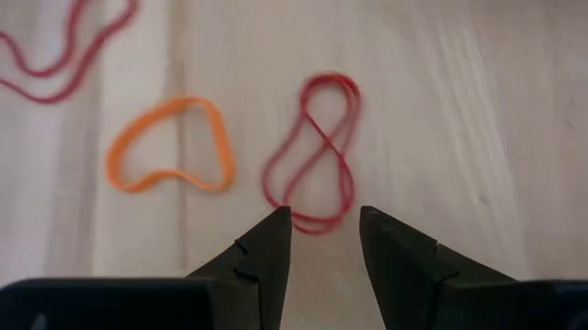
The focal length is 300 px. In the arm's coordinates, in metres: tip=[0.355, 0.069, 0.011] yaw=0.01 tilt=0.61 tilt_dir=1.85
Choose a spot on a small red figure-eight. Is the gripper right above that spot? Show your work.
Small red figure-eight: at (312, 156)
Where the gripper would land: (328, 220)
Gap right in the picture ~ -0.007 m
Gap up in the picture ~ 0.029 m
Picture right, in the arm's axes = (cos(yaw), sin(yaw)) = (cos(0.01), sin(0.01)) = (1.000, 0.010)
Picture up, in the arm's axes = (-sin(yaw), cos(yaw)) = (-0.010, 1.000)
Move = gap right * picture right + gap up * picture up = -0.007 * (1.000, 0.010) + 0.029 * (-0.010, 1.000) = (-0.007, 0.029) m
Target = tip + move = (0.355, 0.069) + (-0.007, 0.029) = (0.348, 0.098) m
Length of the move = sqrt((-0.007)**2 + 0.029**2) = 0.030 m
Lined up (within 0.02 m)? 0.030 >= 0.02, so no
